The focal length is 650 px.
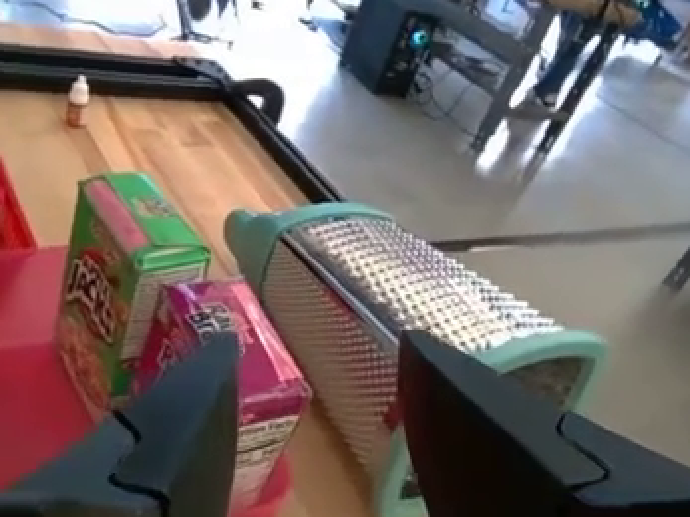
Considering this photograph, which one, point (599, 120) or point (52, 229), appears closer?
point (52, 229)

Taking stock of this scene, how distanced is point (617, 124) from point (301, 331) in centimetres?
482.6

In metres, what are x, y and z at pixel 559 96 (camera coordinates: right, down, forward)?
(1.198, -0.919, 3.796)

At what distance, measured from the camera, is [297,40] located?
3907 millimetres

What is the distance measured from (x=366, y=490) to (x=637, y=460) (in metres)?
0.338

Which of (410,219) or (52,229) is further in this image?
(410,219)

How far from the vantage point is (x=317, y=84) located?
11.195ft

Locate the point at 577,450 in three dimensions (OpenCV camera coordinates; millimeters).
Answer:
(23, 20, 69)

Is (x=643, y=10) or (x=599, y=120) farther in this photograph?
(x=599, y=120)

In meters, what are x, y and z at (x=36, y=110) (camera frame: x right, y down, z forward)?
(-0.299, -0.144, 0.594)

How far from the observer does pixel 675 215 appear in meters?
3.618

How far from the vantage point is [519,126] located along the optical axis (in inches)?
151.12

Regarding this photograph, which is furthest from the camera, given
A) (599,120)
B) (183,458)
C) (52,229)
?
(599,120)

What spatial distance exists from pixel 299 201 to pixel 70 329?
318mm

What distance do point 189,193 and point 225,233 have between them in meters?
0.107

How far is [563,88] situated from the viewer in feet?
12.472

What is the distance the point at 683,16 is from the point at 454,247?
14.409ft

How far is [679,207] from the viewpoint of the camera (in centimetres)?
373.4

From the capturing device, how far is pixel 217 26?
3.287 metres

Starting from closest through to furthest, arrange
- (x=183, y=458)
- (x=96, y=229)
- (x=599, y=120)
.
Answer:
(x=183, y=458), (x=96, y=229), (x=599, y=120)

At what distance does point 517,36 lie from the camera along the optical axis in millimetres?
3310

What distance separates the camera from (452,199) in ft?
9.301

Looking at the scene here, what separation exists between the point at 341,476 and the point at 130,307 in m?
0.171
